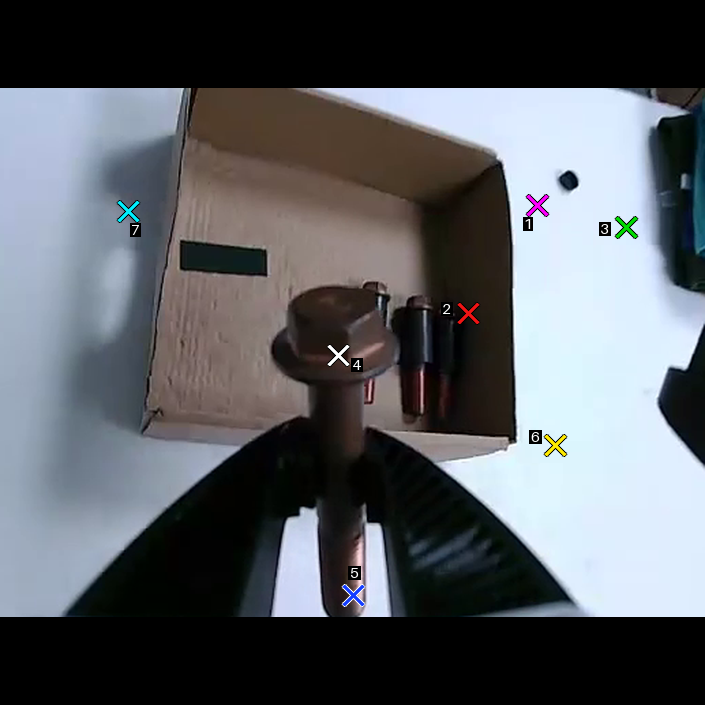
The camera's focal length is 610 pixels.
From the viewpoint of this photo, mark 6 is 42 cm away.
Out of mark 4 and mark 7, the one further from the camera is mark 7.
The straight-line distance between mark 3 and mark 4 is 48 cm.
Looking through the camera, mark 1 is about 49 cm away.
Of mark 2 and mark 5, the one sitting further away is mark 2.
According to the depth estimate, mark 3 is 52 cm from the camera.
